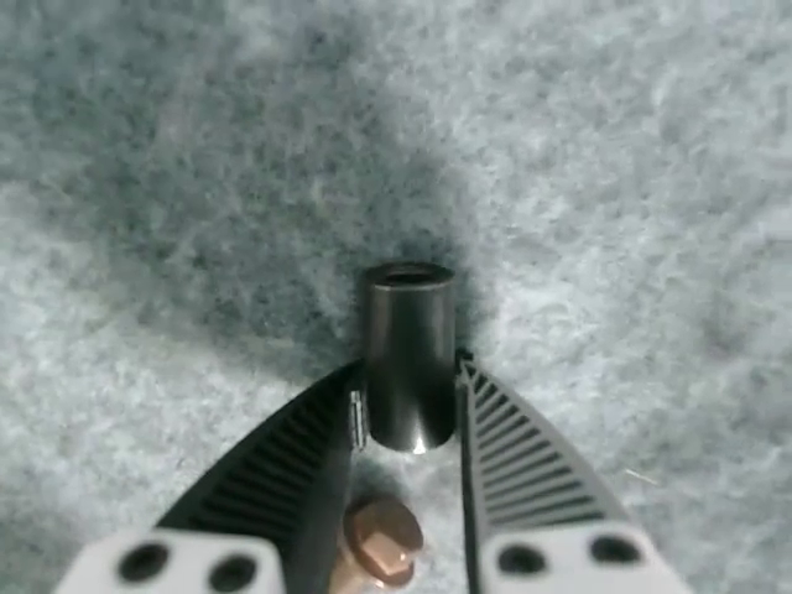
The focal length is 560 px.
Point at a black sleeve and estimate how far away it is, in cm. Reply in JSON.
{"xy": [408, 335], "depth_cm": 10.1}
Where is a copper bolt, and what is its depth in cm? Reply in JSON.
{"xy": [380, 545], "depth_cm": 11.9}
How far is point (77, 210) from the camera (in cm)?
10.8
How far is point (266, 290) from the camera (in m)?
0.11
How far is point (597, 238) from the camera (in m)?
0.11
